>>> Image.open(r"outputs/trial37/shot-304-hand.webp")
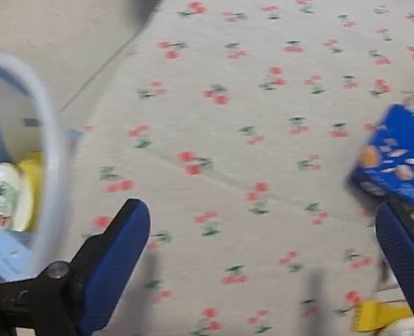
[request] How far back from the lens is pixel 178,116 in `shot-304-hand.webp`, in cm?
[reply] 19
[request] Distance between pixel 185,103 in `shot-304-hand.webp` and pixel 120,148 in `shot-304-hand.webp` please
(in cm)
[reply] 5
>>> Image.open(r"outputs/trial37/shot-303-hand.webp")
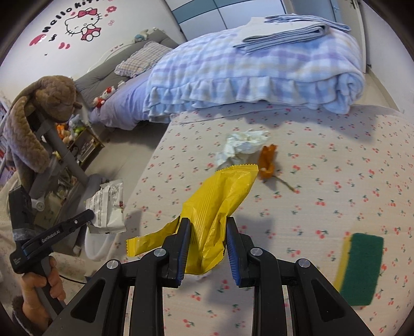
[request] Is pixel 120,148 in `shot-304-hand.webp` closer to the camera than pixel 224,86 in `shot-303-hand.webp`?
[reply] yep
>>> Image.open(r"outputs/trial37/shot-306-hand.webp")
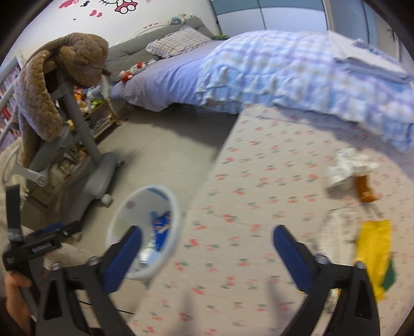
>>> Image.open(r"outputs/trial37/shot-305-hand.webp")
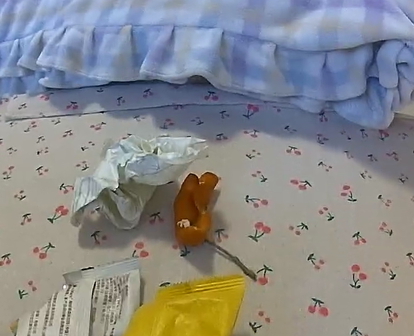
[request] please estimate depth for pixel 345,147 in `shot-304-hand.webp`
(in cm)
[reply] 20
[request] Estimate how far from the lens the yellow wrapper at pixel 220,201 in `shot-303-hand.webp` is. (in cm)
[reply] 12
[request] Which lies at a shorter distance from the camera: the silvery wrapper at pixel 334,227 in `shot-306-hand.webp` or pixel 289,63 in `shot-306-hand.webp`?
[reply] silvery wrapper at pixel 334,227 in `shot-306-hand.webp`
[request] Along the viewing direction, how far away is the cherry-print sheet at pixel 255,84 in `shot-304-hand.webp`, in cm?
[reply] 20
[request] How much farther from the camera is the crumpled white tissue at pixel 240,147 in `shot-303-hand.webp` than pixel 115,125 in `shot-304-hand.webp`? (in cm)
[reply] 4
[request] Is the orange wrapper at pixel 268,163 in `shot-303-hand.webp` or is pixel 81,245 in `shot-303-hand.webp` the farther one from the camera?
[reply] pixel 81,245 in `shot-303-hand.webp`
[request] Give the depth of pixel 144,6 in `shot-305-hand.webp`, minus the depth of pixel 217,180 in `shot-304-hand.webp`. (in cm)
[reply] 14
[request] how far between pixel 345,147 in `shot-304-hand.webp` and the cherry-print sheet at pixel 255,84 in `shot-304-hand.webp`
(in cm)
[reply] 7
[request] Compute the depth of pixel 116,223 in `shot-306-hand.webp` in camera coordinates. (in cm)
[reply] 30
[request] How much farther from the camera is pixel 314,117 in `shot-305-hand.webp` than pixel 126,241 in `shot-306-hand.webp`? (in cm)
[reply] 27
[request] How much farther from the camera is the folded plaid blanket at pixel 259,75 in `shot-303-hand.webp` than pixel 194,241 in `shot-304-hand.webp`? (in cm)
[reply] 8
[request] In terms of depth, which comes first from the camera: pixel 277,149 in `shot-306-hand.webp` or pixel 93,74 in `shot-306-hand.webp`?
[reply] pixel 277,149 in `shot-306-hand.webp`
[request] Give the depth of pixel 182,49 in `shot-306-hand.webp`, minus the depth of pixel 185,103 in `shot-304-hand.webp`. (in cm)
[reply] 94
